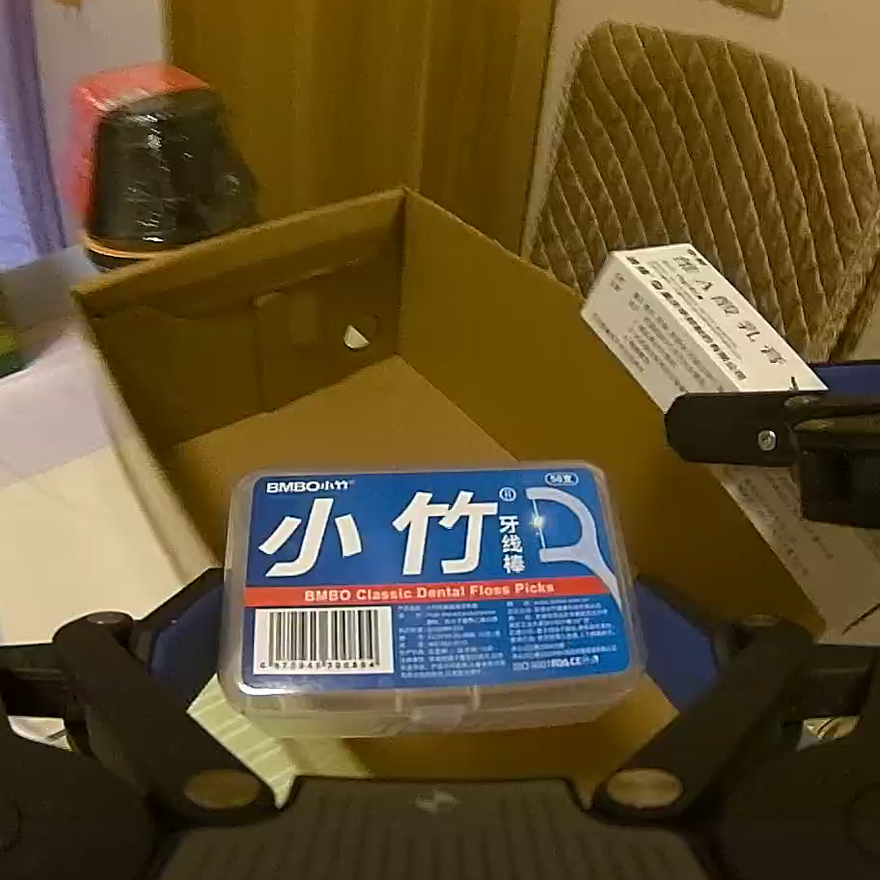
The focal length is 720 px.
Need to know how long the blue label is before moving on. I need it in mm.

Approximately 73 mm.

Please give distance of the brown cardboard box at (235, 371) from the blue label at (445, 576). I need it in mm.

Approximately 313 mm.

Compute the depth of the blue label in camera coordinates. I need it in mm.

Approximately 135 mm.

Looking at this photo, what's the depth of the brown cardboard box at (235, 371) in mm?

Approximately 418 mm.

